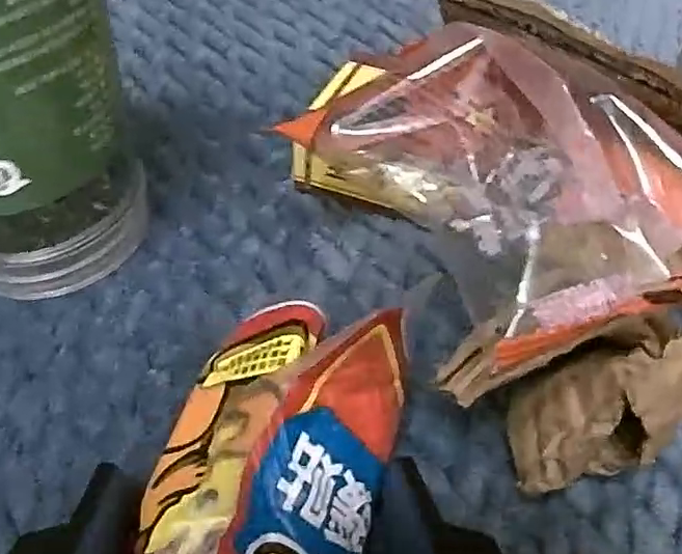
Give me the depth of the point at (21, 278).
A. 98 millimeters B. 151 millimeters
B
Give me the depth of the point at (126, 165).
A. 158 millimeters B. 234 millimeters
A
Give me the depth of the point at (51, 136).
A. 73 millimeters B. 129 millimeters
B
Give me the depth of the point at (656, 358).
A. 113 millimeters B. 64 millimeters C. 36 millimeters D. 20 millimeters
A
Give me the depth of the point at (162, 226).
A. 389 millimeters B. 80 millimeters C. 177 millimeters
C
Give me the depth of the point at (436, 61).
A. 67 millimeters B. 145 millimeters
B
